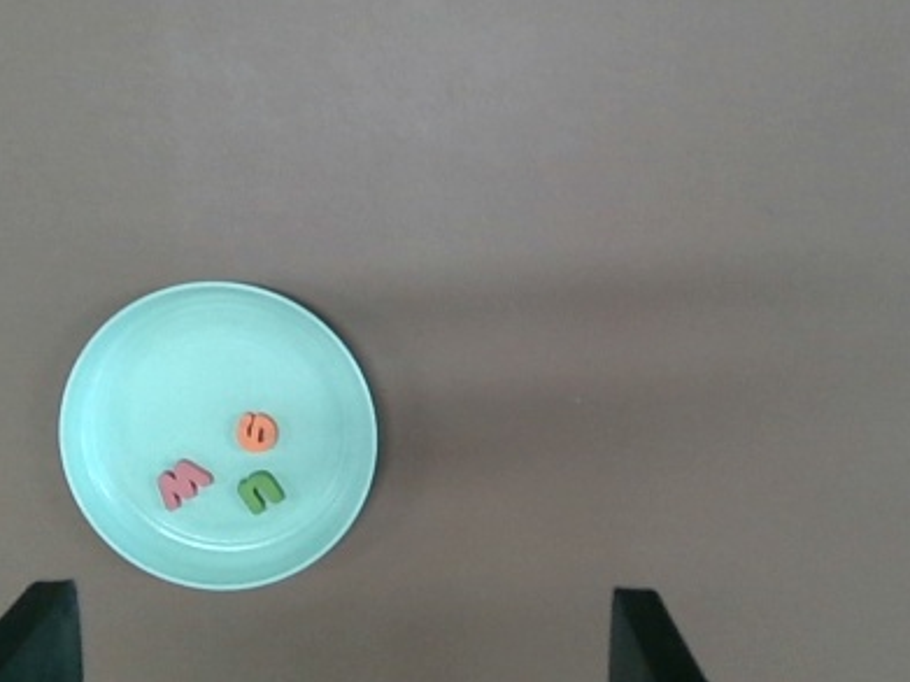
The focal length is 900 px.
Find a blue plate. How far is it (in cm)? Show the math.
Position in the image: (217, 415)
Edges: (61, 435), (375, 435)
Size in the image = 375 − 61 = 314 px
Physical size ≈ 19.8 cm
Distance = focal length × physical size / size in the image = 900 × 19.8 / 314 = 56.8 cm
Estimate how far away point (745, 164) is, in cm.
55.9
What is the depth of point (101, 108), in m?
0.562
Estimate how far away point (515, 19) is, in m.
0.551
